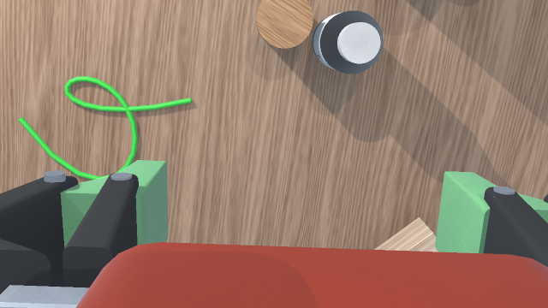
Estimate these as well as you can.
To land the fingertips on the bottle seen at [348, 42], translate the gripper 5 cm right, 3 cm up and 25 cm forward.
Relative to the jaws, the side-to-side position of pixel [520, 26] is 22 cm right.
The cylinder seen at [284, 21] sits 29 cm from the gripper's fingertips.
